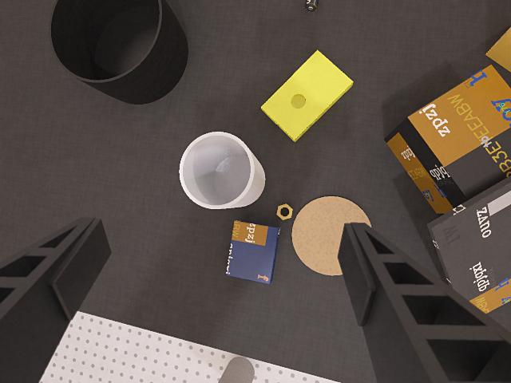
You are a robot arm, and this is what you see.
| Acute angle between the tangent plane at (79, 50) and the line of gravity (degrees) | 2 deg |
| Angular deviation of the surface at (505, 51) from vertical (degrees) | 0 deg |
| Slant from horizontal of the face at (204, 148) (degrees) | 88 deg |
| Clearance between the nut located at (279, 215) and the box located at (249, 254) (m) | 0.01 meters |
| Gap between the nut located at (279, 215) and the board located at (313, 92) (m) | 0.07 meters |
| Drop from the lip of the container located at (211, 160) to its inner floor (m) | 0.08 meters |
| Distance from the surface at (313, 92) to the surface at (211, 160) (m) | 0.13 meters |
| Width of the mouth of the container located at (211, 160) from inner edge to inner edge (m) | 0.06 meters |
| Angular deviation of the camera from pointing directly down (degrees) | 11 deg |
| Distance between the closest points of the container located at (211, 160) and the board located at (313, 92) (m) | 0.04 meters |
